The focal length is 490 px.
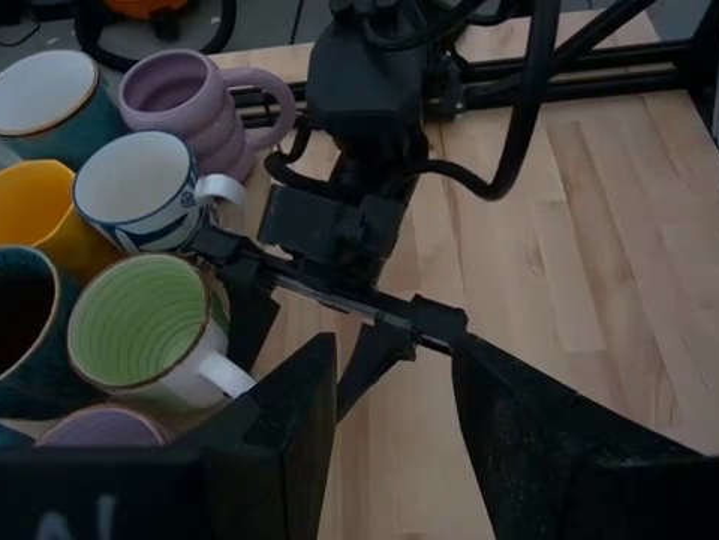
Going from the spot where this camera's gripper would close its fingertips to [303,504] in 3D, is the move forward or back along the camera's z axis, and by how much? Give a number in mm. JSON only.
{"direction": "back", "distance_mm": 39}

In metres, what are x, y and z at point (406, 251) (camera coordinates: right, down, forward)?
(0.056, -0.022, 0.576)

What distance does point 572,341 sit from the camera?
0.50 meters

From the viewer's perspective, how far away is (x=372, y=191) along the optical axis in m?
0.30

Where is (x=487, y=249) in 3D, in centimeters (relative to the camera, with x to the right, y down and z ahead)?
(14.9, -2.3, 56.6)

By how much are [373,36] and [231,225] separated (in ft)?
0.62

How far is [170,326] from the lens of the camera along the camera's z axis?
0.31m

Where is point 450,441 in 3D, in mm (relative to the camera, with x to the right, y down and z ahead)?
(87, 166, 466)

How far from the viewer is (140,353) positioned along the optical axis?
0.30 m

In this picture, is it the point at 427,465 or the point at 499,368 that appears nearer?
the point at 499,368

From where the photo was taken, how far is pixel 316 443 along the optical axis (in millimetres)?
80

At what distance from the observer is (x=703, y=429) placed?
44.9 cm

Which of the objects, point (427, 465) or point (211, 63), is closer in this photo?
point (211, 63)

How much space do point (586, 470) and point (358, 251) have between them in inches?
8.98

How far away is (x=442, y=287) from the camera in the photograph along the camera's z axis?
54.7cm

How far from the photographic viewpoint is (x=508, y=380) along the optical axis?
8.0 centimetres

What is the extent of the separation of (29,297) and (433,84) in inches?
12.09

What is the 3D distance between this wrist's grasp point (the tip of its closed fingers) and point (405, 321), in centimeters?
16.7

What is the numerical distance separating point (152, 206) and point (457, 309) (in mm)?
205

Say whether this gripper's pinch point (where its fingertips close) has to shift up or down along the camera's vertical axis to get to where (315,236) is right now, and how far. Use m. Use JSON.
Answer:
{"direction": "up", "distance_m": 0.039}

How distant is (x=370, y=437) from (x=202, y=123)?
1.062ft

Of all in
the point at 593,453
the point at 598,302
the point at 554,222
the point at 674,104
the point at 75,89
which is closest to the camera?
the point at 593,453

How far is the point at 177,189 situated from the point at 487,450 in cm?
28.7

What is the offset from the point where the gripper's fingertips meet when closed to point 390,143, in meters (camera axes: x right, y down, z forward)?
(0.008, -0.092, 0.166)

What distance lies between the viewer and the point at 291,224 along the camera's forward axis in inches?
10.88

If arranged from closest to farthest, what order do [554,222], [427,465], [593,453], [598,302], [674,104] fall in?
1. [593,453]
2. [427,465]
3. [598,302]
4. [554,222]
5. [674,104]
